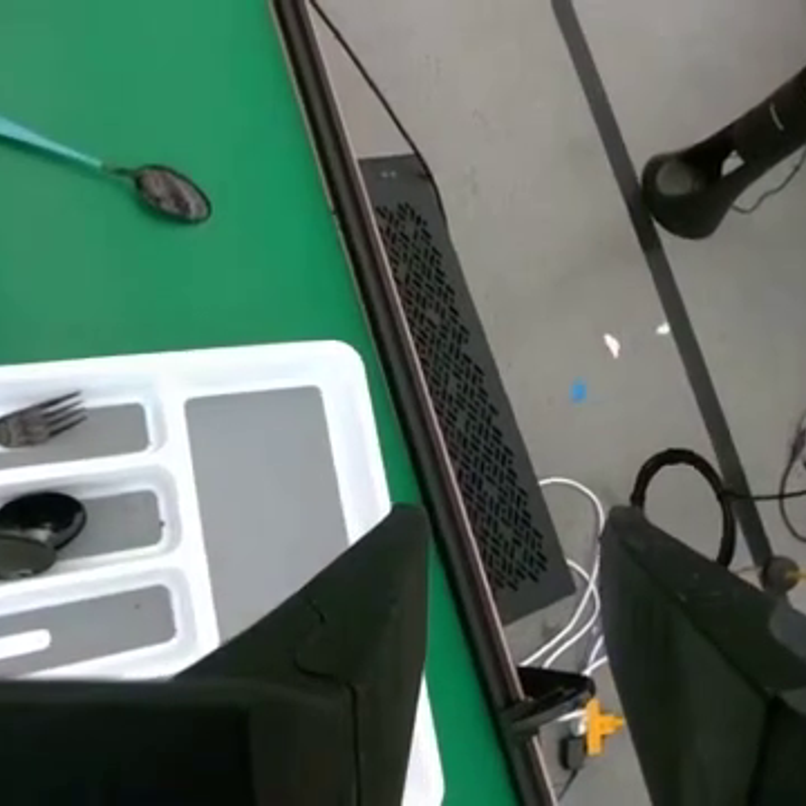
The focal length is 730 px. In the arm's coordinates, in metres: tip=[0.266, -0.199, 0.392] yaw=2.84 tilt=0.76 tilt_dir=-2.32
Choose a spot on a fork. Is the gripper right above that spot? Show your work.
Fork: at (43, 422)
Going straight down, the gripper lands at: (229, 610)
Gap right in the image ≈ -0.121 m
Gap up in the image ≈ 0.108 m
Image right, in the arm's axes = (cos(yaw), sin(yaw)) = (cos(2.84), sin(2.84)) = (-0.955, 0.297)
Image up, in the arm's axes = (-sin(yaw), cos(yaw)) = (-0.297, -0.955)
Move = gap right × image right + gap up × image up = -0.121 × (-0.955, 0.297) + 0.108 × (-0.297, -0.955) = (0.083, -0.139) m
Goal = tip + move = (0.266, -0.199) + (0.083, -0.139) = (0.349, -0.338) m
Length of the move = √(0.083² + (-0.139)²) = 0.162 m
Lined up (within 0.02 m)? 0.162 ≥ 0.02, so no
